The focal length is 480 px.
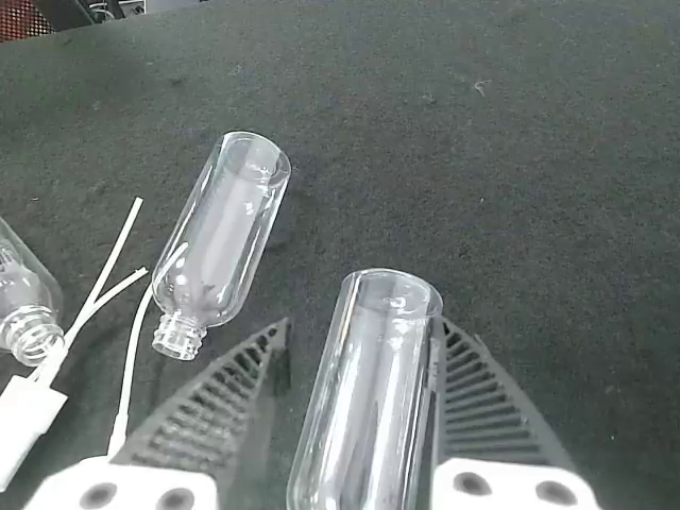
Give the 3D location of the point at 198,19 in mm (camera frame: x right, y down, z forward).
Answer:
(-100, -169, 356)

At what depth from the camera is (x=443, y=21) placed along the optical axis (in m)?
0.311

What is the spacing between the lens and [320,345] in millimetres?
203

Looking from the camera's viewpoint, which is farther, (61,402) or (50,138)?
(50,138)

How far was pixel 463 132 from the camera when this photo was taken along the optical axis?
0.256 metres

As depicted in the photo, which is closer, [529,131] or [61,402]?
[61,402]

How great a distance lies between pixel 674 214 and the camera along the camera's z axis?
21.3cm

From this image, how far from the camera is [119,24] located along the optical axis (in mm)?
369

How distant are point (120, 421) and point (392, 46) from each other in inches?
10.15

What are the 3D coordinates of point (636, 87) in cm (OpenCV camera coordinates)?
(16.1, -8.5, 25.5)

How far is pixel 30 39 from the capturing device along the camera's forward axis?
37.7 centimetres

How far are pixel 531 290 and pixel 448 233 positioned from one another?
44mm

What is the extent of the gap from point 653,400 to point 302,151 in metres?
0.195

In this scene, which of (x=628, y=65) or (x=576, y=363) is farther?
(x=628, y=65)

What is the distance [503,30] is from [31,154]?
11.86 inches

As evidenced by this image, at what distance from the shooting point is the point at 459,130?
25.8 cm

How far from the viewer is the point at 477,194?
233mm
